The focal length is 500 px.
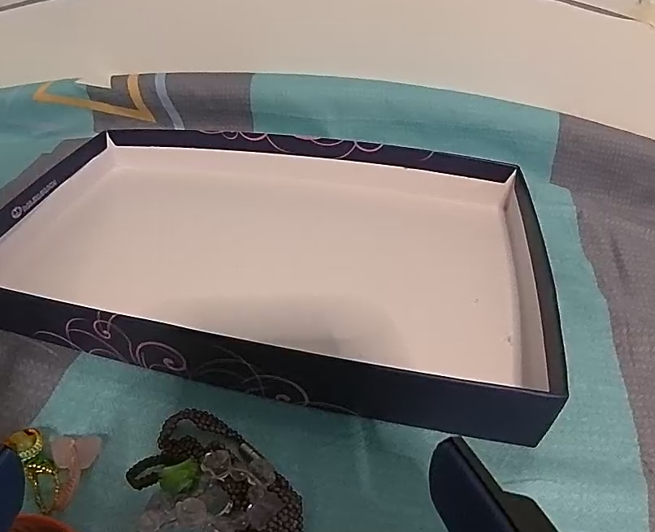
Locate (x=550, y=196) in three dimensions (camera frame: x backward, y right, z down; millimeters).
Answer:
(-322, 157, -50)

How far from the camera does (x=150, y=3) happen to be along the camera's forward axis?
15.13 inches

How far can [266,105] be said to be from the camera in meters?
0.40

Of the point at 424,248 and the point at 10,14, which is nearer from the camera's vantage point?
the point at 424,248

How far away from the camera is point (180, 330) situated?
17.8cm

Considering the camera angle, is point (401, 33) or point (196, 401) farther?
point (401, 33)

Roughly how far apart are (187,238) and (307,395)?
0.14 m

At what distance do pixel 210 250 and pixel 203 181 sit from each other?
3.27 inches

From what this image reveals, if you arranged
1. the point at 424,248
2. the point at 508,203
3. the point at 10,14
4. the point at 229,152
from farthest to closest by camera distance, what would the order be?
the point at 10,14
the point at 229,152
the point at 508,203
the point at 424,248

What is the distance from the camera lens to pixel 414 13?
1.164ft

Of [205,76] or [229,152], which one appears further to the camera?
[205,76]

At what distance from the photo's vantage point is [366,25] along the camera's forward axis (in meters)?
0.37

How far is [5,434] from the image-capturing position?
0.540ft

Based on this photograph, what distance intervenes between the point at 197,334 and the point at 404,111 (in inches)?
10.91

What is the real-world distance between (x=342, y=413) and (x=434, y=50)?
0.30m

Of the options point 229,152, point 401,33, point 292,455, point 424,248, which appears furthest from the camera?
point 401,33

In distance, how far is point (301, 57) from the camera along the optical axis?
394mm

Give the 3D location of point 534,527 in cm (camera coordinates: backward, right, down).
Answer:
(-7.6, 4.0, 4.5)

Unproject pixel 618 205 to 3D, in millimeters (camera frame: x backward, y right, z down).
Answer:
(-369, 249, -55)

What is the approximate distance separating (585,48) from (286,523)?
0.39 metres

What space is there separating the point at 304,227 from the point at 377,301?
0.240 ft

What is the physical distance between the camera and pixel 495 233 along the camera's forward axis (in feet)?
0.96

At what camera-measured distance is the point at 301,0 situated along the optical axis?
0.36m
